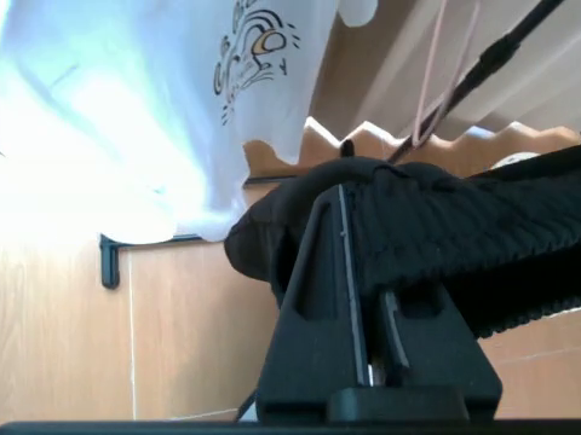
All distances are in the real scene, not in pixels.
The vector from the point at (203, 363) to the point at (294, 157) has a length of 26 inches.
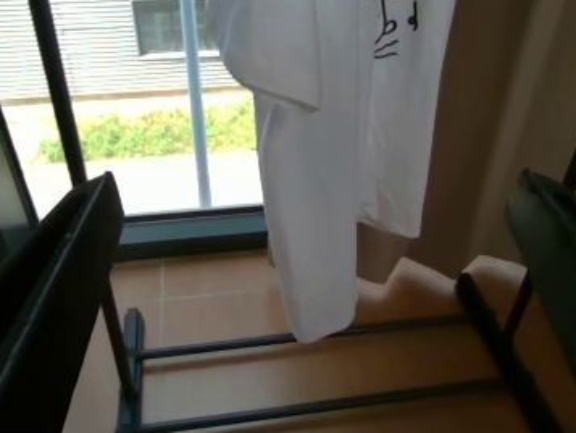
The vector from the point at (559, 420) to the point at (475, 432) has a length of 7 inches.
